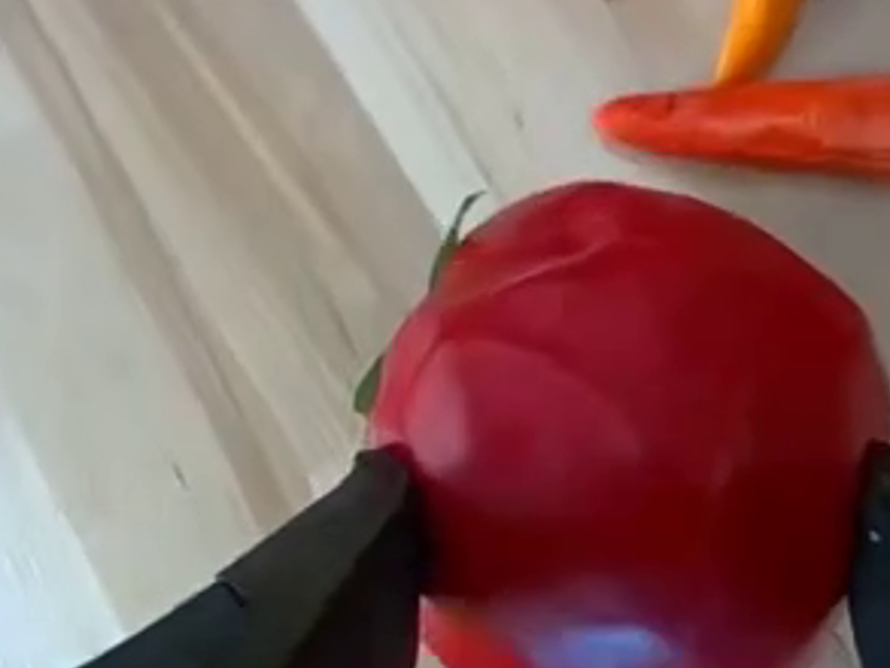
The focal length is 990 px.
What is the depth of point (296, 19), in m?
0.149
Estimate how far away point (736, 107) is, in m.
0.130
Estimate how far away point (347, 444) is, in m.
0.147
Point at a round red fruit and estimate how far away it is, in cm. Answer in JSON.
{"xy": [627, 450], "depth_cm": 9.0}
